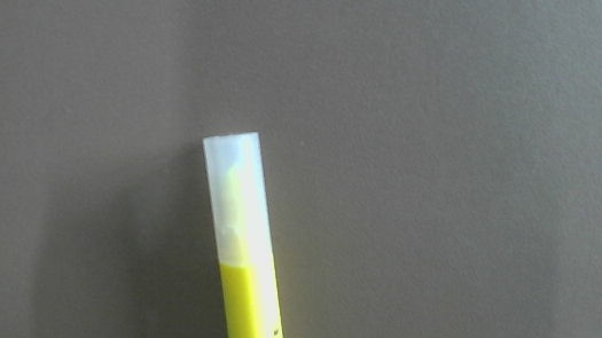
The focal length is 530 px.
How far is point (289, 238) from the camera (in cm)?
15.9
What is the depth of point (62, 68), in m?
0.154
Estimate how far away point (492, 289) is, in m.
0.162
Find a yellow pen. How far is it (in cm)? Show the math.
Pixel: (232, 155)
Endpoints: (223, 287), (275, 280)
Apparent size = sqrt((275 - 223)^2 + (287 - 280)^2) = 52 px
Physical size: about 1.5 cm
Depth = focal length * physical size / apparent size = 530 * 1.5 / 52 = 15.3 cm
